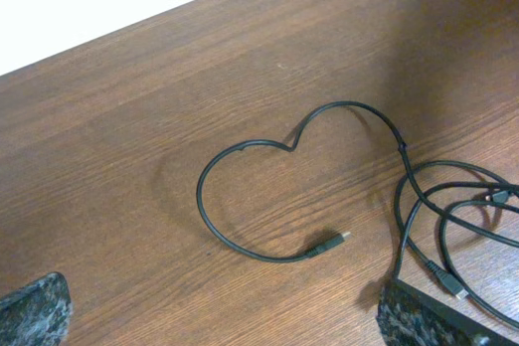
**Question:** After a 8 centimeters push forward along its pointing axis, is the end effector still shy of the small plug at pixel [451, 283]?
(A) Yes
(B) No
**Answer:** (A) Yes

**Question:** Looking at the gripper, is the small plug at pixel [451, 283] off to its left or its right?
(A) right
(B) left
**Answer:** (A) right

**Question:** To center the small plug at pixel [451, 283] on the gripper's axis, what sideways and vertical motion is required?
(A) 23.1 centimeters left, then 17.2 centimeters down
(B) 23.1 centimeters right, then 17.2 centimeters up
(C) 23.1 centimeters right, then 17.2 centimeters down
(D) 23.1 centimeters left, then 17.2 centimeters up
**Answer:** (C) 23.1 centimeters right, then 17.2 centimeters down

